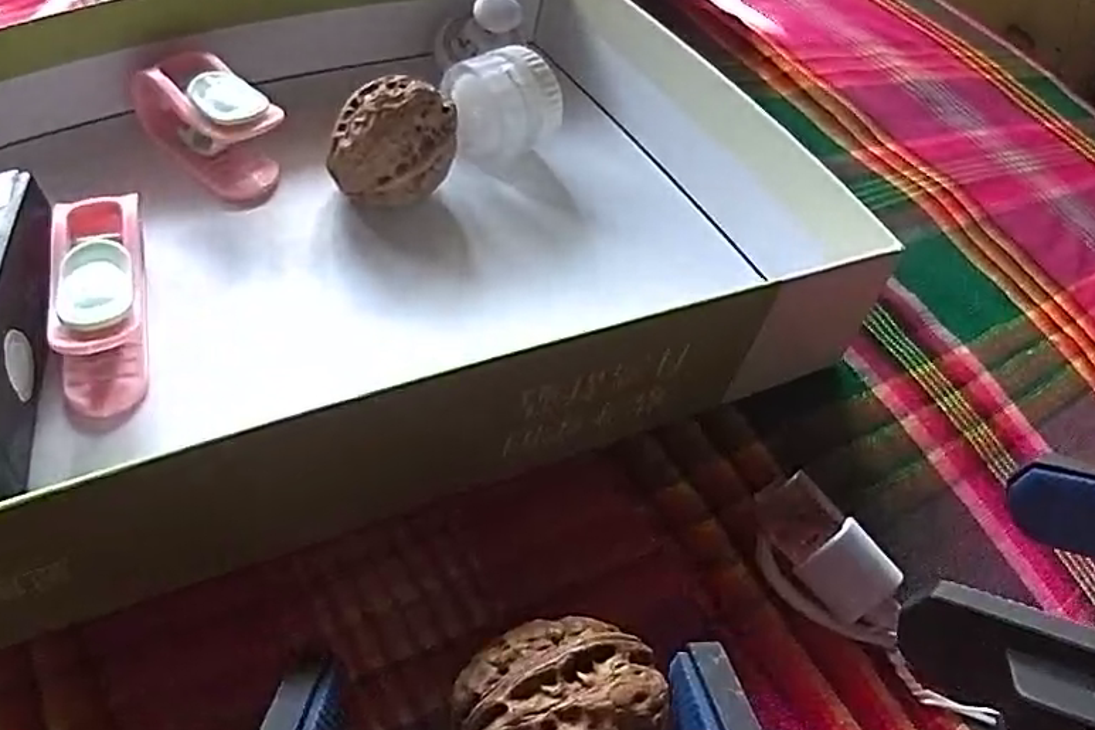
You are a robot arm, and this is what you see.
Looking from the camera, where would a wedge on the pink clip stop it from drifting sideways into the walnut, right or left? Format: JSON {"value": "right"}
From the camera's viewpoint, on which side of the pink clip is the walnut not located: right or left? Format: JSON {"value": "left"}
